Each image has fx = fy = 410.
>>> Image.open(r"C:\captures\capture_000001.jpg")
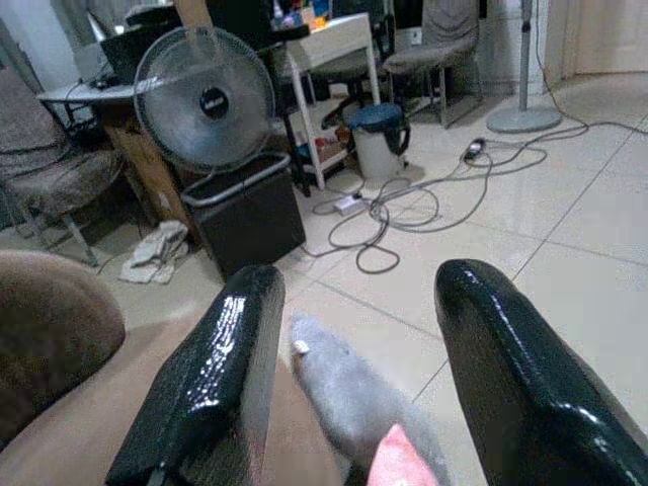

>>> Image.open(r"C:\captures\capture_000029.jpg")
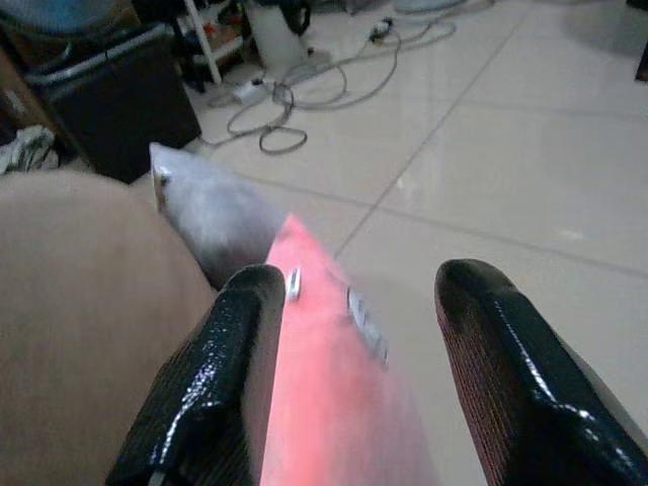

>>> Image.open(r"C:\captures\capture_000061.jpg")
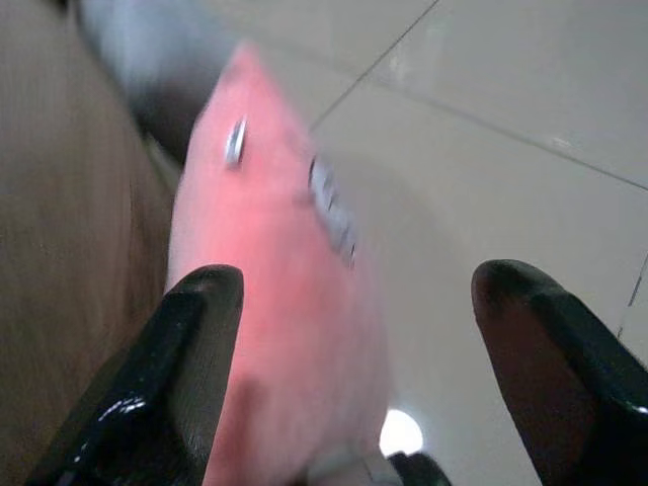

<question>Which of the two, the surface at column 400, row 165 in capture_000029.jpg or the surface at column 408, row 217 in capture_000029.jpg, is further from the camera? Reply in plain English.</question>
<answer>The surface at column 400, row 165 in capture_000029.jpg is farther.</answer>
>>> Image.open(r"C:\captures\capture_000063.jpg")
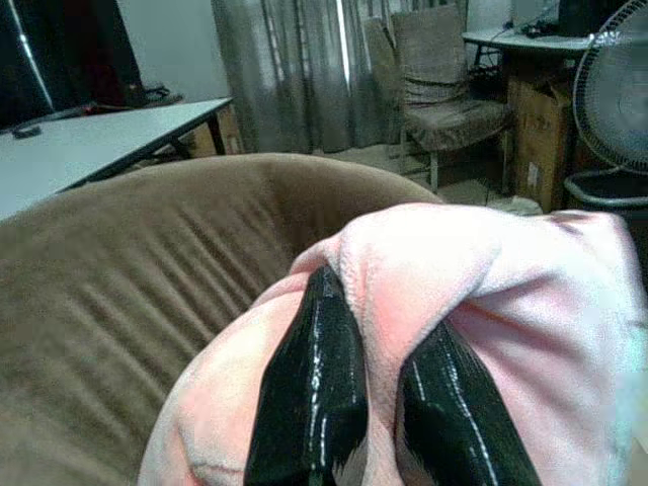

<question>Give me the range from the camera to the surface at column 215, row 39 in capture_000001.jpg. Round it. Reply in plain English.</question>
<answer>The depth is 130 centimeters.</answer>
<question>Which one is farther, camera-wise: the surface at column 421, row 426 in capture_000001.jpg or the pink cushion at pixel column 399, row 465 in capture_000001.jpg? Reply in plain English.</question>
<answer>The more distant is the surface at column 421, row 426 in capture_000001.jpg.</answer>
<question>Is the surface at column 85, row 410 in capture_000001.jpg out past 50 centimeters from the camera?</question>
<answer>Yes.</answer>
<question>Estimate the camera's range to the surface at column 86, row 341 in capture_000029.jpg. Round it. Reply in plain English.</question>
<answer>Roughly 31 centimeters.</answer>
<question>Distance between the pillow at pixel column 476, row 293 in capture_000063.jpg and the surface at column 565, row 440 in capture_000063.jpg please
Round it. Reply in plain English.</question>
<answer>Estimated: 5 centimeters.</answer>
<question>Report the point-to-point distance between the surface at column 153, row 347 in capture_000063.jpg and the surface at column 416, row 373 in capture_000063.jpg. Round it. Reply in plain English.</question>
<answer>I'd say 50 centimeters.</answer>
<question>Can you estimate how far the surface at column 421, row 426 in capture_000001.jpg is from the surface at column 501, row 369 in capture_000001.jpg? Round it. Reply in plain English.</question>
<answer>Estimated: 81 centimeters.</answer>
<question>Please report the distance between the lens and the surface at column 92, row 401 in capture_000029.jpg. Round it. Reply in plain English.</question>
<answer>Maybe 27 centimeters.</answer>
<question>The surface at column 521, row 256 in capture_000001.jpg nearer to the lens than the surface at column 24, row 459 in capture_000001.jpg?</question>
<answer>No.</answer>
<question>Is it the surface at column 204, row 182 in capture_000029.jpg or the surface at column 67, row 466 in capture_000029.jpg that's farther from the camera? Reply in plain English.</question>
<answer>Farther: the surface at column 204, row 182 in capture_000029.jpg</answer>
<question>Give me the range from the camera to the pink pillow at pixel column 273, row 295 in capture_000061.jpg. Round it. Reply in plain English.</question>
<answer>It's roughly 21 centimeters from the lens.</answer>
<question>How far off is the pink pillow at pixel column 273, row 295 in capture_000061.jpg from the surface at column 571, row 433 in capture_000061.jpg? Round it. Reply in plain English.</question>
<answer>16 centimeters</answer>
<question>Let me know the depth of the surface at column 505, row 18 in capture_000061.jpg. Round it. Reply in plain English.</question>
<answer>It's about 86 centimeters away.</answer>
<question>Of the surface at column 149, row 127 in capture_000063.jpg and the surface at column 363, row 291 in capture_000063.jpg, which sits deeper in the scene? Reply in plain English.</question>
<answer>That would be the surface at column 149, row 127 in capture_000063.jpg.</answer>
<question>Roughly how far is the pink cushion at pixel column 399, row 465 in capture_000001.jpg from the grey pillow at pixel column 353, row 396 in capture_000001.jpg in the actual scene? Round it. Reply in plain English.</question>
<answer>Best guess: 13 centimeters.</answer>
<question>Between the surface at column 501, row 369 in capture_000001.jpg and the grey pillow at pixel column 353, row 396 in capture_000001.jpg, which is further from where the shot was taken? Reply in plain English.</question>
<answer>That would be the grey pillow at pixel column 353, row 396 in capture_000001.jpg.</answer>
